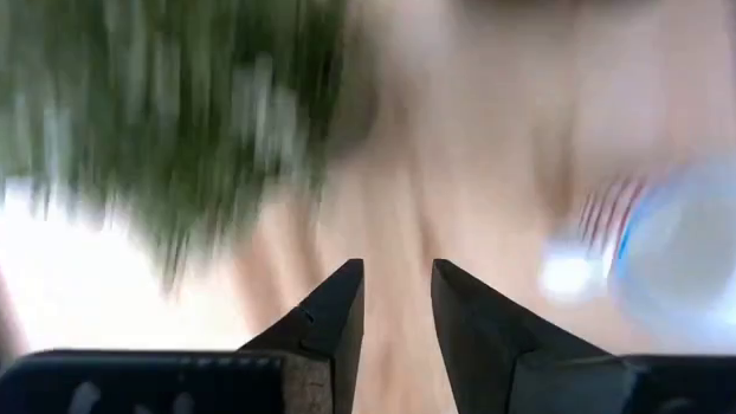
So how far away from us is the surface at column 464, row 316 in this picture?
(1) 3.8 centimeters
(2) 1.8 centimeters
(3) 7.8 centimeters

(3) 7.8 centimeters

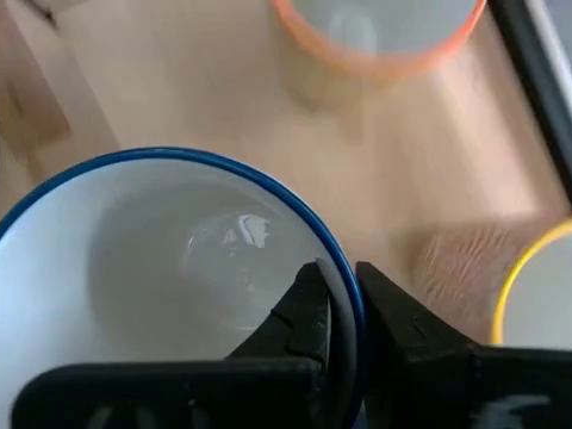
So how far away from us is the surface at column 386, row 236 in this picture?
(1) 25.2 centimeters
(2) 3.1 centimeters
(3) 6.2 centimeters
(4) 12.5 centimeters

(1) 25.2 centimeters

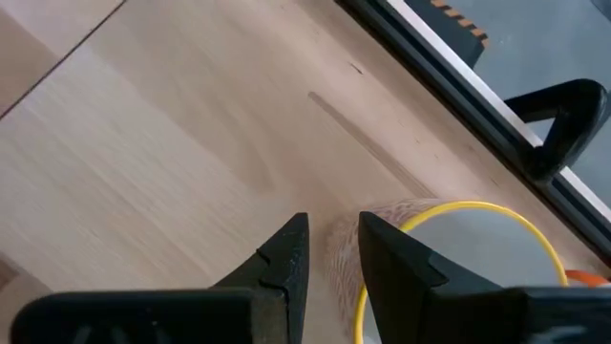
So how far away from us is the surface at column 471, row 27 in this picture?
(1) 122.4 centimeters
(2) 83.3 centimeters
(3) 179.6 centimeters

(1) 122.4 centimeters

